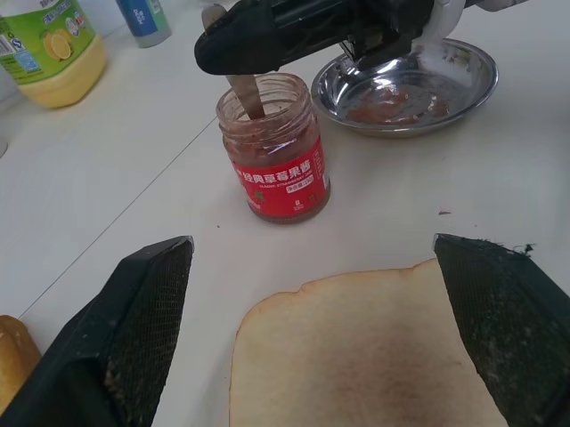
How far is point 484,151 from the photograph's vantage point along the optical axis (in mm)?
235

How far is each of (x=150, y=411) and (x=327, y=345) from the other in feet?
0.33

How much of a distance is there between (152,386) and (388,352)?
0.359 feet

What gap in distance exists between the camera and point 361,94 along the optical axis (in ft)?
1.01

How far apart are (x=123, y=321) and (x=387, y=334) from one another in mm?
125

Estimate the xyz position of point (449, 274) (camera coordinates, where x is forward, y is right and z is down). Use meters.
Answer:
(0.096, 0.045, 0.016)

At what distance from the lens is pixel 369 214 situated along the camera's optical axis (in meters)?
0.22

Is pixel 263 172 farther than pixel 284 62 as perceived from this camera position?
Yes

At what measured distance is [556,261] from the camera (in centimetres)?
17.3

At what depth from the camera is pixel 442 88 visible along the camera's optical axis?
287 mm

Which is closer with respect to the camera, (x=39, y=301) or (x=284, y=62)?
(x=284, y=62)

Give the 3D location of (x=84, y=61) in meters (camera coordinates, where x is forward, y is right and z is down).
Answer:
(0.438, -0.250, -0.196)

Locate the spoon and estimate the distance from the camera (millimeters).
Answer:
(242, 90), 188 millimeters

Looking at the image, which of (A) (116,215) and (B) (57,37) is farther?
(B) (57,37)

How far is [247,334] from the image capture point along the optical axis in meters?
0.17

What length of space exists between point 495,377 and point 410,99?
259 mm

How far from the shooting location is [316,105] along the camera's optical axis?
0.28m

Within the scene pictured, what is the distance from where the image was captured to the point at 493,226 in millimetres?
195
